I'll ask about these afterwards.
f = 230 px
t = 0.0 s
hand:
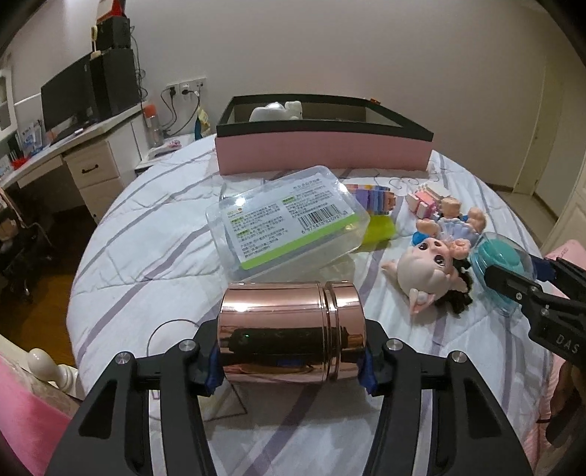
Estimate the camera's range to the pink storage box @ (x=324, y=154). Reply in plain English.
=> 248 mm or so.
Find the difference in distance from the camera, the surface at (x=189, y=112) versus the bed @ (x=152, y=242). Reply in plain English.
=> Looks like 935 mm.
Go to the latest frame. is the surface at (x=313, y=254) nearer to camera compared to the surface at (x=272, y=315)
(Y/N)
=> N
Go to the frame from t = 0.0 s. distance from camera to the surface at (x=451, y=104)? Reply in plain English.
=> Depth: 1230 mm.
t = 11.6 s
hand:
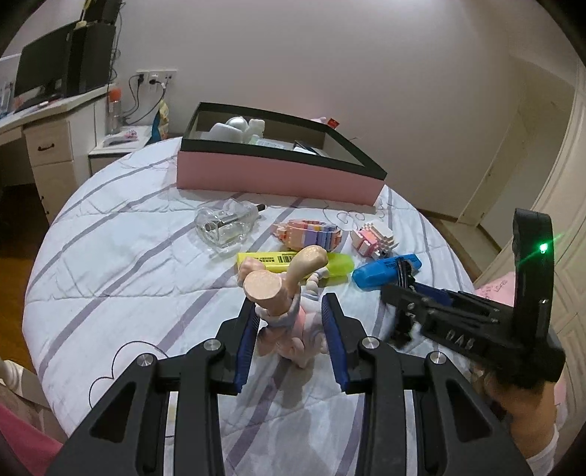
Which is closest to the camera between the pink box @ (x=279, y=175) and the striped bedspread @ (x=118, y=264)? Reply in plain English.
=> I'd say the striped bedspread.
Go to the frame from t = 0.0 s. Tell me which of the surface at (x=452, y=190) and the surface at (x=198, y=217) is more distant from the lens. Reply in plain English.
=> The surface at (x=452, y=190) sits farther back.
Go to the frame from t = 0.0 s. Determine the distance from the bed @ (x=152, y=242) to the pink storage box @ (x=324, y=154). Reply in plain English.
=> approx 199 mm
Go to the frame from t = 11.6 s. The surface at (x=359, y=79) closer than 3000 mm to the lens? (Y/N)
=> Y
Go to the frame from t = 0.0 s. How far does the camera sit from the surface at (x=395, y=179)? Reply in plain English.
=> 248 mm or so.
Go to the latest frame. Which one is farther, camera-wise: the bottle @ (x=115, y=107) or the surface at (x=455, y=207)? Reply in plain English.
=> Looks like the surface at (x=455, y=207).
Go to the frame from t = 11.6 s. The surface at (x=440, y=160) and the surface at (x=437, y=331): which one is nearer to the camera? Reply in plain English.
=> the surface at (x=437, y=331)
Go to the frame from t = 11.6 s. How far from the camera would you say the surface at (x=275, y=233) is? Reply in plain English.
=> Its depth is about 218 mm.
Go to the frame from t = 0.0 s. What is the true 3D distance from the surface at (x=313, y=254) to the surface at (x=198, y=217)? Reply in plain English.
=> Best guess: 118 mm.
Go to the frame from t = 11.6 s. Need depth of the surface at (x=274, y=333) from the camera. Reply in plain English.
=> About 110 mm.
